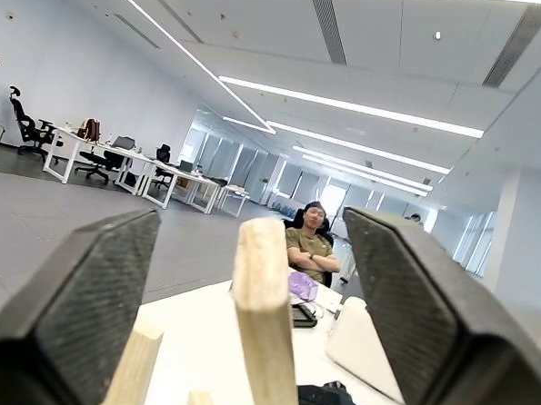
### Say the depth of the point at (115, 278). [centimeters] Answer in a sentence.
The depth at the point at (115, 278) is 6.7 cm.

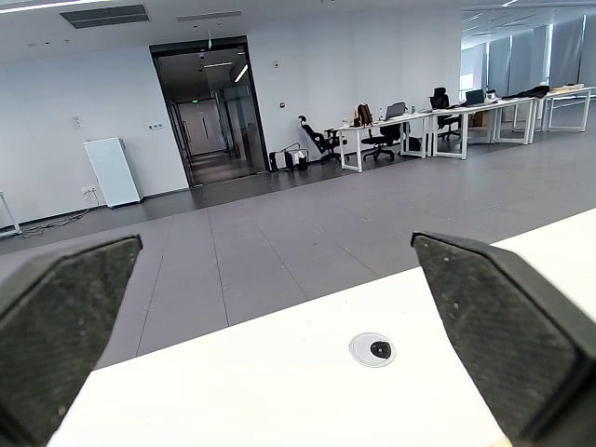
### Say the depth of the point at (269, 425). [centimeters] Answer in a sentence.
The depth at the point at (269, 425) is 31.3 cm.

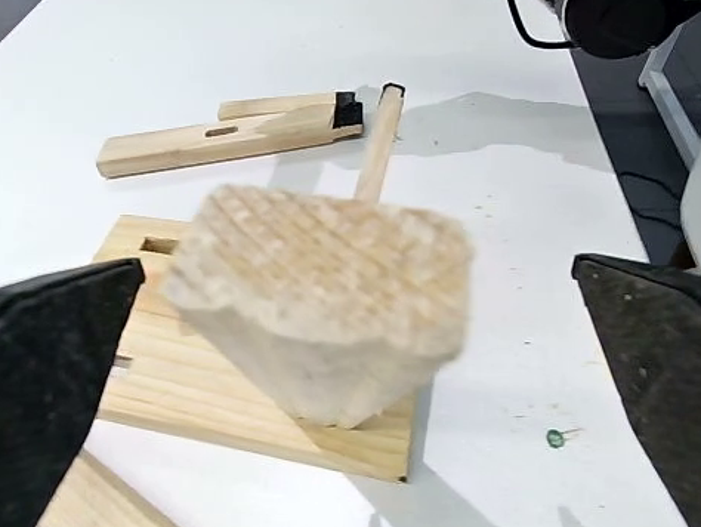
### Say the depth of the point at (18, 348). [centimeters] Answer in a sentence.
The depth at the point at (18, 348) is 6.8 cm.

